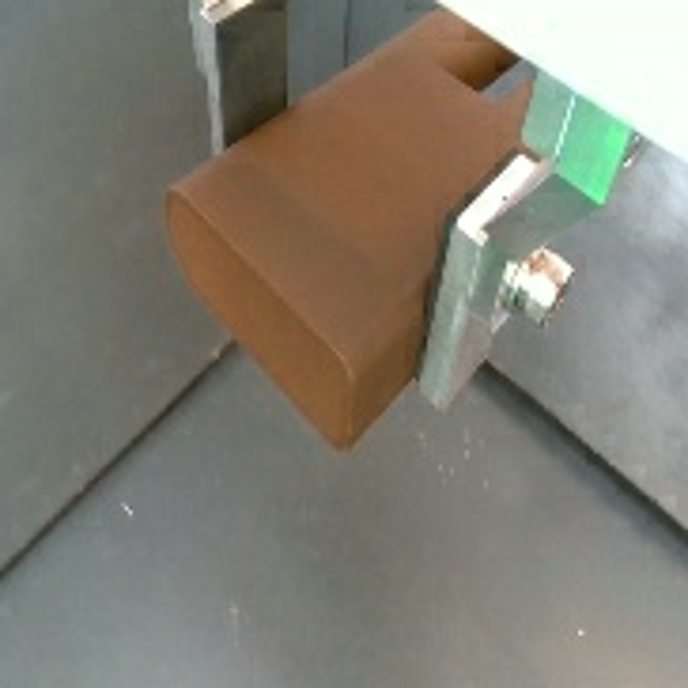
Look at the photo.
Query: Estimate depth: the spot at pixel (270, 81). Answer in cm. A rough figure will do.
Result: Approximately 16 cm.
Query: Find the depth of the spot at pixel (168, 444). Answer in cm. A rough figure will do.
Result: Approximately 32 cm.
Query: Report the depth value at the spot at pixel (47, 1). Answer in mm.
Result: Approximately 279 mm.
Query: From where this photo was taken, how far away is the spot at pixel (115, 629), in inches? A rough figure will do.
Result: Approximately 11 in.
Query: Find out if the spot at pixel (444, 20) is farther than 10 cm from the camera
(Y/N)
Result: Y.
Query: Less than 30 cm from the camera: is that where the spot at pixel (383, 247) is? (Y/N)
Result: Y.
